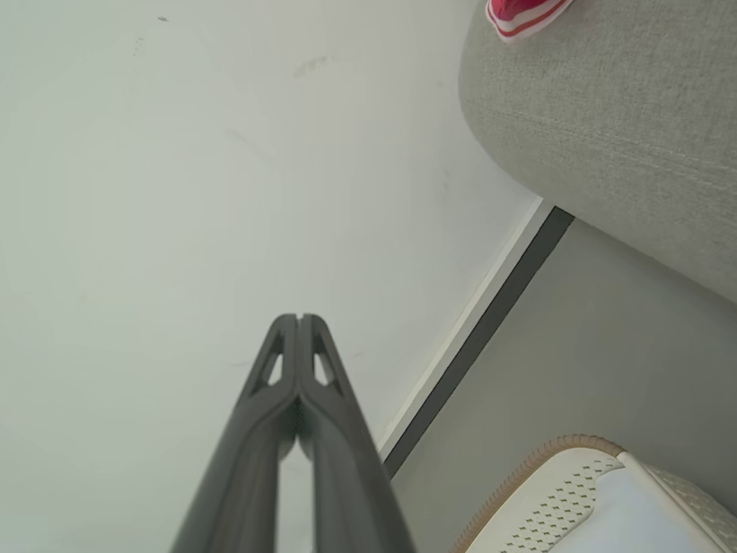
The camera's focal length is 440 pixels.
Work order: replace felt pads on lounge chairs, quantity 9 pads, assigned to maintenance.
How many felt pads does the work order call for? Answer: It calls for 9 pads.
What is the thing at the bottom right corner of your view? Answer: A cream perforated basket-like container
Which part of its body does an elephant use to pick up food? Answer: An elephant picks up food with its trunk.
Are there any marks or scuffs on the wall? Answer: Yes, a few faint ones.
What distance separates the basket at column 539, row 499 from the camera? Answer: 45.5 cm
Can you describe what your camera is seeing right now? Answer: My gripper is in front of a pale, scuffed wall, with a rounded grey fabric piece of furniture at the upper right, a bit of red and white cloth on it, and a cream perforated item with a brown rim at the lower right.
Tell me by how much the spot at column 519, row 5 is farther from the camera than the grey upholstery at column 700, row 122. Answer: 5.0 cm
